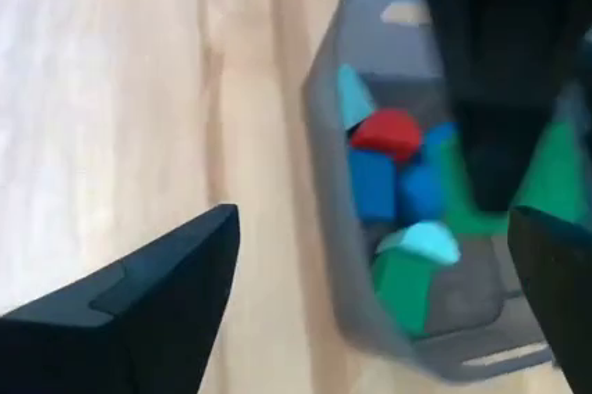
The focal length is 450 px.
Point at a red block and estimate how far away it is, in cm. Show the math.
Location: (387, 132)
Opposite edges: (361, 122), (422, 144)
Span in the image = sqrt((422 - 361)^2 + (144 - 122)^2) = 65 px
True span: about 3.9 cm
Depth = focal length * true span / span in the image = 450 * 3.9 / 65 = 27.0 cm
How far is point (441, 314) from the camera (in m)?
0.271
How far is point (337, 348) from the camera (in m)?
0.242
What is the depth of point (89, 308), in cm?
6.1
